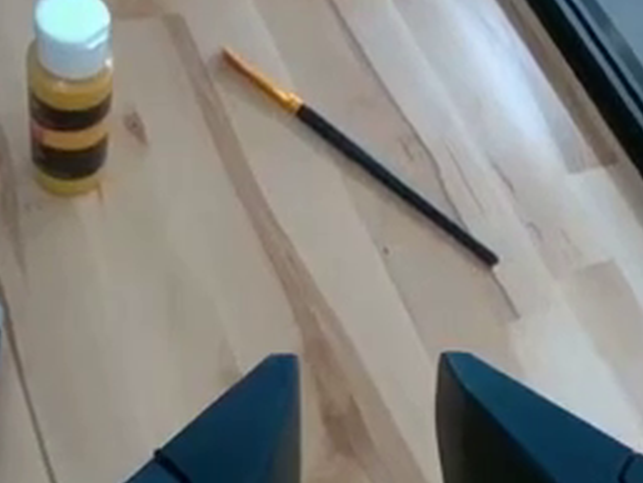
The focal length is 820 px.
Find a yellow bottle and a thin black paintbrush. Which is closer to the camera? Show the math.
Yellow bottle: at (71, 51), depth ≈ 29.7 cm
Thin black paintbrush: at (276, 91), depth ≈ 42.7 cm
Compare the depths: 29.7 < 42.7
Answer: yellow bottle
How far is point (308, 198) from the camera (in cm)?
40.7
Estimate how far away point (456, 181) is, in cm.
43.7
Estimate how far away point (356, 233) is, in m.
0.404
